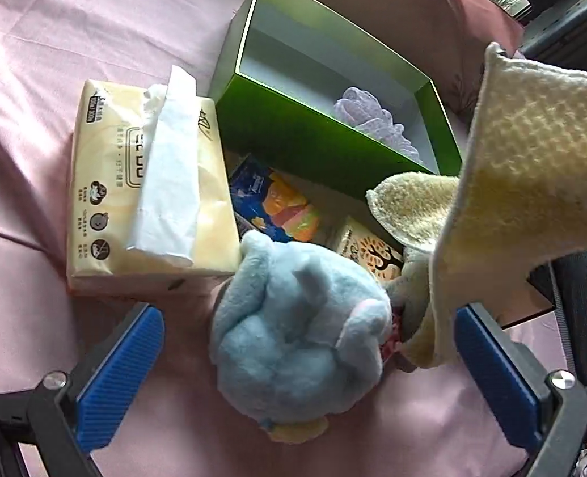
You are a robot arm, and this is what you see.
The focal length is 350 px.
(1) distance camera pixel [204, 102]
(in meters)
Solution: 0.210m
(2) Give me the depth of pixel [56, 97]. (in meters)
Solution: 0.191m
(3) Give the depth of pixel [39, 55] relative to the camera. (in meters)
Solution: 0.188m
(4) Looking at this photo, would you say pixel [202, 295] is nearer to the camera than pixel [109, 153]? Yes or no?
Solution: no
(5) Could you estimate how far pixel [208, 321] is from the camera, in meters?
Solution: 0.201m
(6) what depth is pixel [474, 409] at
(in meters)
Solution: 0.296m
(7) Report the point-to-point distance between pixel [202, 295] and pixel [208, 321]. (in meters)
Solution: 0.017m
